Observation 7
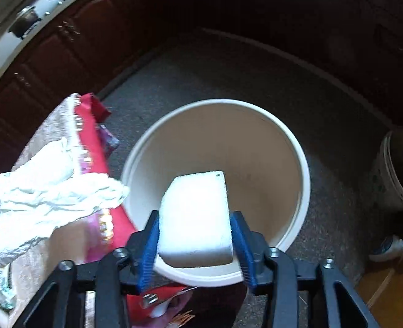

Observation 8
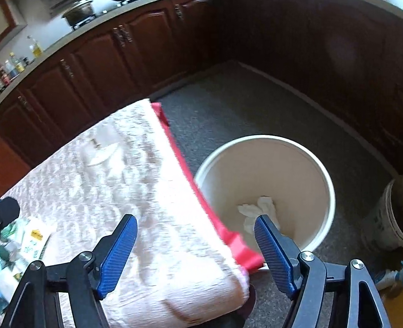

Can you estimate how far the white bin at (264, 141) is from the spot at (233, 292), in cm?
32.4 cm
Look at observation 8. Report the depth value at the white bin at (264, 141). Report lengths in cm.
39.6 cm
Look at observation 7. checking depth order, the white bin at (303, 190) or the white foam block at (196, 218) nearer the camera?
the white foam block
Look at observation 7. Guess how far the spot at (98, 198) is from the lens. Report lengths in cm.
13.0 cm
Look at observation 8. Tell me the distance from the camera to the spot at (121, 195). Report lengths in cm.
27.3 cm
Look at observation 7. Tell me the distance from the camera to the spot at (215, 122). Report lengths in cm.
33.1 cm
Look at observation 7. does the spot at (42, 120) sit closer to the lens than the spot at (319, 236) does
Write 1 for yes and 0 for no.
0
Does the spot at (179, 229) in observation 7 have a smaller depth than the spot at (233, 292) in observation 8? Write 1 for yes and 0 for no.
1
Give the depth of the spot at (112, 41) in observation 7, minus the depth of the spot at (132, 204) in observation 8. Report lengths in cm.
74.1 cm
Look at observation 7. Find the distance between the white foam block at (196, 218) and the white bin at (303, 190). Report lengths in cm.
16.8 cm
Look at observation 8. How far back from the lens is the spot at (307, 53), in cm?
83.0 cm
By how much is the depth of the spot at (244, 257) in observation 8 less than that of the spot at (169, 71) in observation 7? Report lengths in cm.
99.4 cm
